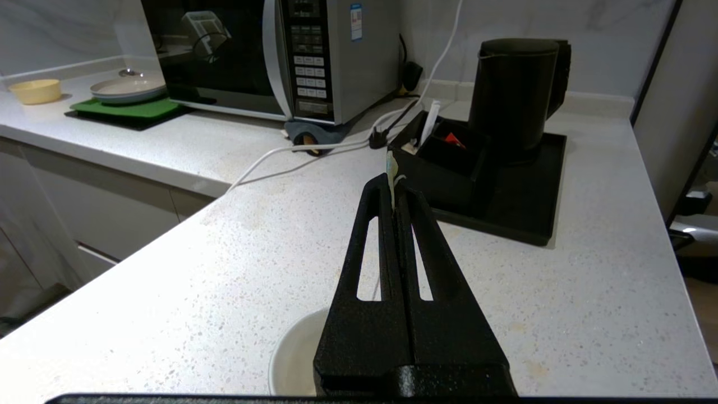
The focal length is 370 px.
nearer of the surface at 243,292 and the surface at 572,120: the surface at 243,292
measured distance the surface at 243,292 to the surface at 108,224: 78.4 centimeters
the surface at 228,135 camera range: 77.2 centimeters
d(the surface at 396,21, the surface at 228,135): 48.2 centimeters
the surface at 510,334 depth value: 34.0 centimeters
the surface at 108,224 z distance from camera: 96.1 centimeters
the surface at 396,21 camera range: 86.9 centimeters
